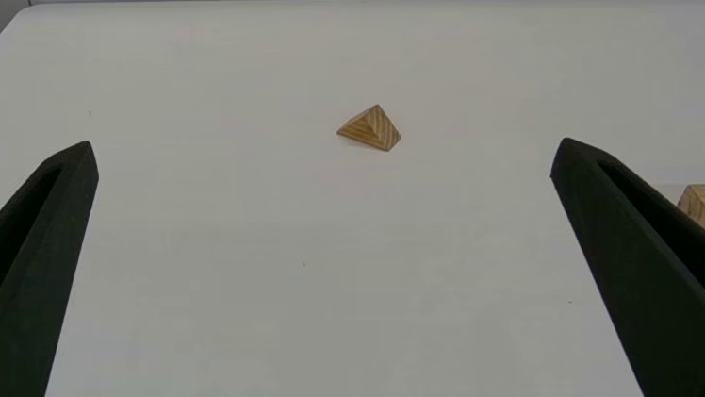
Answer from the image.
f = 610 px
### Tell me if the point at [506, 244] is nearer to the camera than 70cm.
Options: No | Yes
Yes

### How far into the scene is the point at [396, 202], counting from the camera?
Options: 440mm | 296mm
440mm

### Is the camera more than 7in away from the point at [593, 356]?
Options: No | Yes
Yes

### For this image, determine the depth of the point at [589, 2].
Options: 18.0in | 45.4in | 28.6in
28.6in

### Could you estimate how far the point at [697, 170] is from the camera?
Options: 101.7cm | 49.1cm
49.1cm

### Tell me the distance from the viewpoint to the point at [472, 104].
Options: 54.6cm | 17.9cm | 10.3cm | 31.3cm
54.6cm

